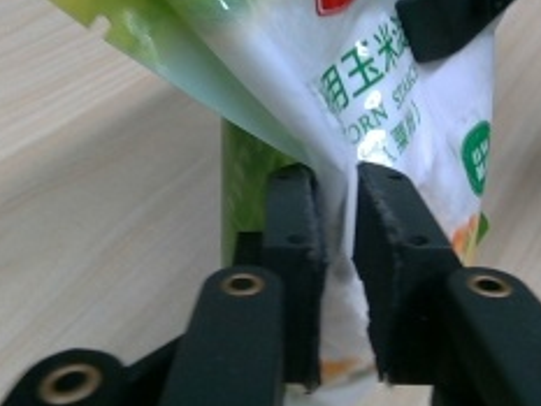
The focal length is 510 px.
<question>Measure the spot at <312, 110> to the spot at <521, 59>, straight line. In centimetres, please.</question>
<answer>29.1</answer>
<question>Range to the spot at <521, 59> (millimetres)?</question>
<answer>324</answer>
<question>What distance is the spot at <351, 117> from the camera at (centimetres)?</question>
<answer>10.5</answer>
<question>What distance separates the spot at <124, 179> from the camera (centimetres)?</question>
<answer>22.5</answer>
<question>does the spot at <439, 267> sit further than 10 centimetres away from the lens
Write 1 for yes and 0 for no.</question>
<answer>0</answer>
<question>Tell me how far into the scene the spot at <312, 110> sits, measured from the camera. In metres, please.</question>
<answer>0.093</answer>
